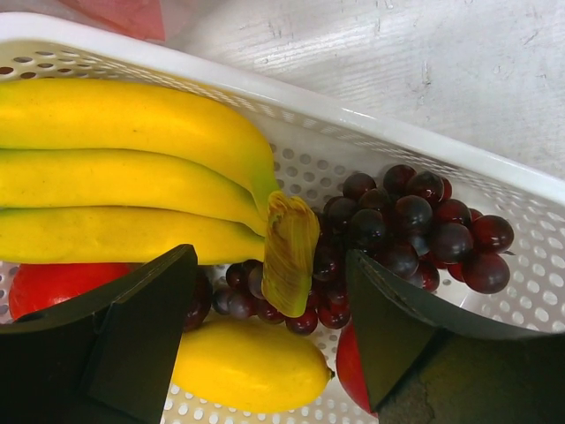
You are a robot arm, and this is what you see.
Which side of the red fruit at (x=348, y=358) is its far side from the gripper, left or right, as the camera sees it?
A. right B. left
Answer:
A
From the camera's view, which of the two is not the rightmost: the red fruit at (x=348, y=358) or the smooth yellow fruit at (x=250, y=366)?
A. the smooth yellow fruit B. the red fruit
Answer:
A
